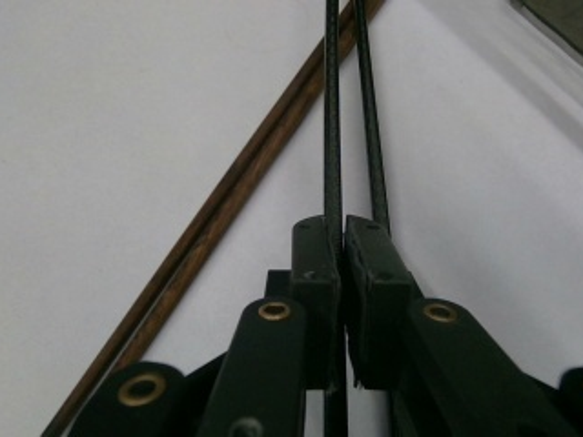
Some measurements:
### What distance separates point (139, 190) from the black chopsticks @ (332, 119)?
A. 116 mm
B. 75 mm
B

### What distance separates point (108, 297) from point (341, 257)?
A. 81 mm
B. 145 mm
A

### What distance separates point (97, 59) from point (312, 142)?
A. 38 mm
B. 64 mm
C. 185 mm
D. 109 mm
D

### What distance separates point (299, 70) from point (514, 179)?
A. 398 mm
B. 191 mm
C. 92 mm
C

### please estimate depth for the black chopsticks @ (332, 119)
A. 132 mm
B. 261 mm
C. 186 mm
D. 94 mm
A

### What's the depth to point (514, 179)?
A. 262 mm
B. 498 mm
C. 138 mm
C

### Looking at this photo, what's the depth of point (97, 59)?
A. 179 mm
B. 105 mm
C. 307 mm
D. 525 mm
A

